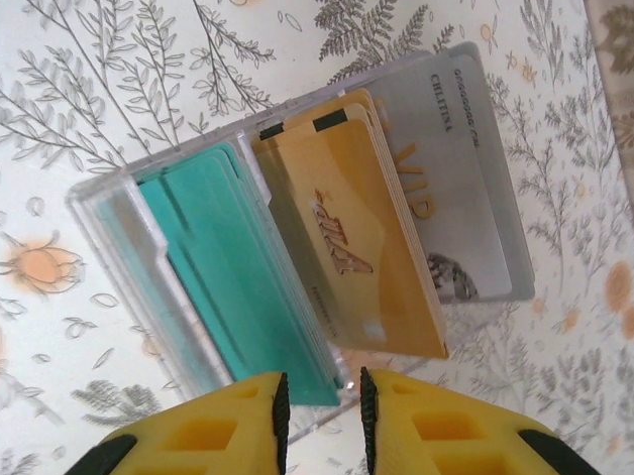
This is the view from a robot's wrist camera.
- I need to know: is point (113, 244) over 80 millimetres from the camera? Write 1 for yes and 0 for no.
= 1
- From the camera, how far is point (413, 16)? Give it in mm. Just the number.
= 200
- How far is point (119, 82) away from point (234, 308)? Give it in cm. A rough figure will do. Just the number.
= 9
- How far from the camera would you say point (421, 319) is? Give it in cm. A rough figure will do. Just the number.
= 13
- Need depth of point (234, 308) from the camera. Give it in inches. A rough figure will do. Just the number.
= 5
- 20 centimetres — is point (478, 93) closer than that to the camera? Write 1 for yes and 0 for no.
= 1
